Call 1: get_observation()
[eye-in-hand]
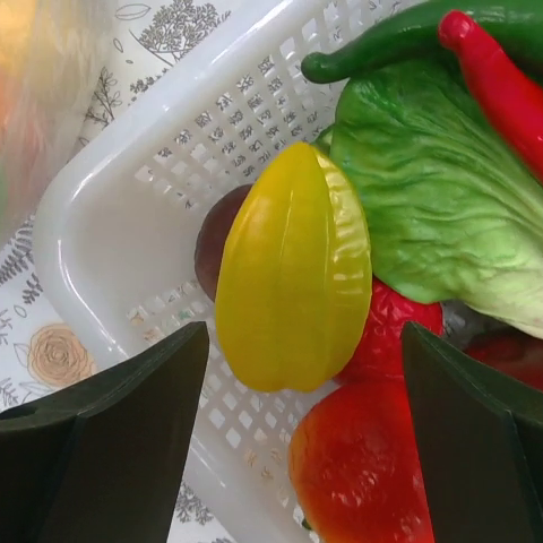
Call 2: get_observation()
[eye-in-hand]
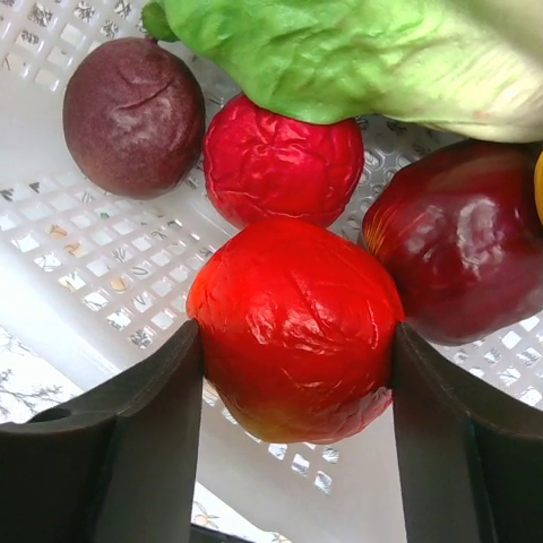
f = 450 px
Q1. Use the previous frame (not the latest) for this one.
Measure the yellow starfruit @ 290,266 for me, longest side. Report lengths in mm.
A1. It's about 94 mm long.

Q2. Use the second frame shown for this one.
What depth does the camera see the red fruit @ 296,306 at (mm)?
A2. 117 mm, roughly.

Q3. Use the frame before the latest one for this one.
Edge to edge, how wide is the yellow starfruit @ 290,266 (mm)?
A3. The yellow starfruit @ 290,266: about 57 mm.

